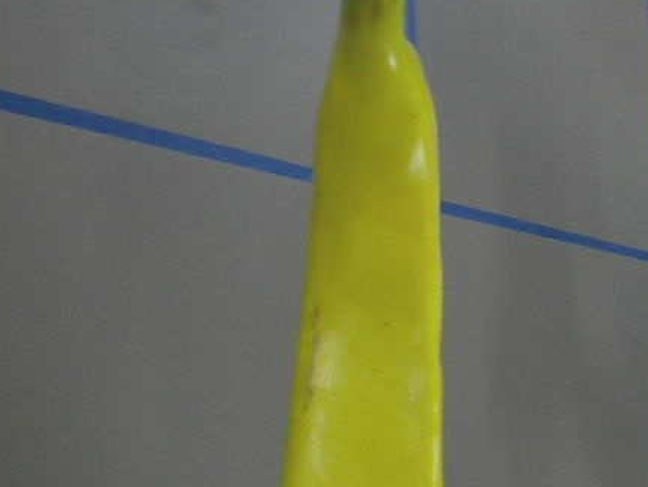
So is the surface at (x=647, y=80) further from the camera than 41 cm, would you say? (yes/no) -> yes
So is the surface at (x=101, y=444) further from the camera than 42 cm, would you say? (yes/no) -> no
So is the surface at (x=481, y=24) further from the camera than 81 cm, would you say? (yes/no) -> no
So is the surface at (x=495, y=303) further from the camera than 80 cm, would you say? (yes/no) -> no
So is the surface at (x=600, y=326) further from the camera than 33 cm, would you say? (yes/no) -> yes
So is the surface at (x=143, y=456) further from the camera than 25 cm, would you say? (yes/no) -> yes
